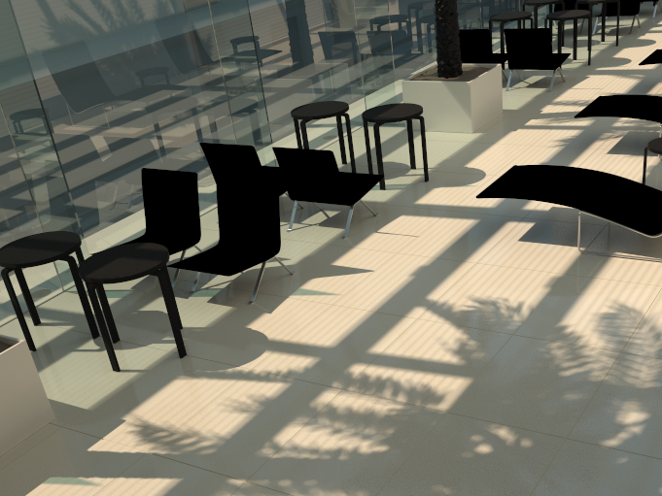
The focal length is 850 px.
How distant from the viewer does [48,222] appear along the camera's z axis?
7.94m

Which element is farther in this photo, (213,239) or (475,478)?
(213,239)

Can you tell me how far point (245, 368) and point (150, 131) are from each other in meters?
3.54

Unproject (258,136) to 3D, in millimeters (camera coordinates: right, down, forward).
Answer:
(-805, -1217, 9964)

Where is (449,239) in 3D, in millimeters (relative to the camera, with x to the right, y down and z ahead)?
(1138, -80, 8226)

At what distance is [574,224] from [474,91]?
366 cm

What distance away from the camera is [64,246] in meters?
7.10

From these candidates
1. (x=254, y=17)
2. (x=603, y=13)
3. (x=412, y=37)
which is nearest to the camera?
(x=254, y=17)

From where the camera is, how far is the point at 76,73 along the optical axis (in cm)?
825

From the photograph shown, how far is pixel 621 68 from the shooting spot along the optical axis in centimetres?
1372

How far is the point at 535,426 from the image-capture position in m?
5.19

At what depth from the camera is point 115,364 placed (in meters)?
6.59

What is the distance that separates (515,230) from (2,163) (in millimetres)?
4622

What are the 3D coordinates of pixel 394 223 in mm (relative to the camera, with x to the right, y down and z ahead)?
(646, -237, 8793)

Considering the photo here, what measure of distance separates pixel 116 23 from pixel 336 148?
3.70 meters

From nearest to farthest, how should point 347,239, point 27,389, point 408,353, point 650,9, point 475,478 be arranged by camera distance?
point 475,478, point 27,389, point 408,353, point 347,239, point 650,9

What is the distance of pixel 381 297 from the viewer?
7233 millimetres

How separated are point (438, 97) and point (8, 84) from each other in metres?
5.76

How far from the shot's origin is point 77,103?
27.2 ft

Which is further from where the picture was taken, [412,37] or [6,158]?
[412,37]

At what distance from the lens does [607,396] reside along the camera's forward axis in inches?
212

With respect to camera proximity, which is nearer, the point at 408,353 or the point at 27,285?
the point at 408,353

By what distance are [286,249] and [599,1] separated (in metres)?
9.03
